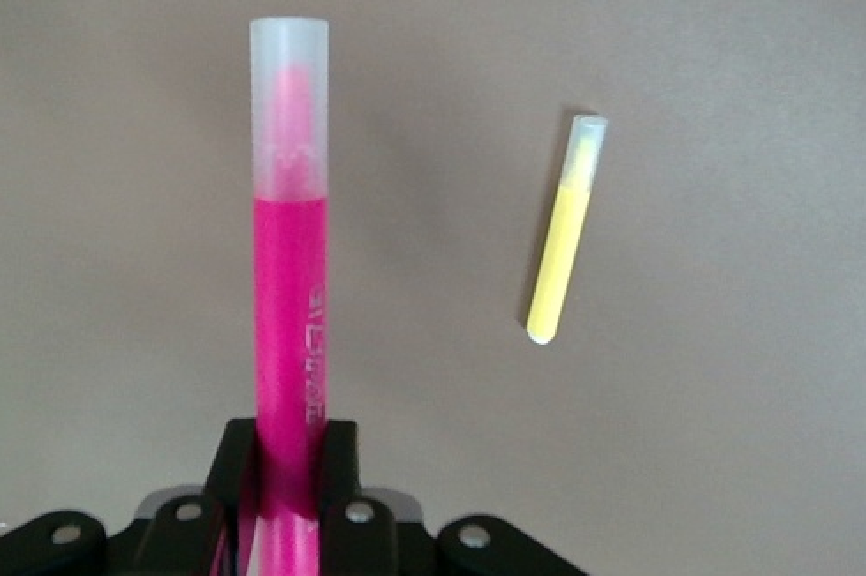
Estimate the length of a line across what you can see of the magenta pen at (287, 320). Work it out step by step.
Real span ≈ 1.4 cm
Endpoints: (255, 320), (326, 320)
Span in the image = 326 − 255 = 71 px
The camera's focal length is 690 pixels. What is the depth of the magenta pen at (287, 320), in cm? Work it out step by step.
Depth = focal length × real span ÷ span in the image = 690 × 1.4 ÷ 71 = 13.6 cm
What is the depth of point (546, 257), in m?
0.353
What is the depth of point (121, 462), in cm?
43.8
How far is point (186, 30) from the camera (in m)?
0.297
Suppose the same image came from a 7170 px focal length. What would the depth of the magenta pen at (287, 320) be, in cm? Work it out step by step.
Depth = focal length × real span ÷ span in the image = 7170 × 1.4 ÷ 71 = 141.4 cm
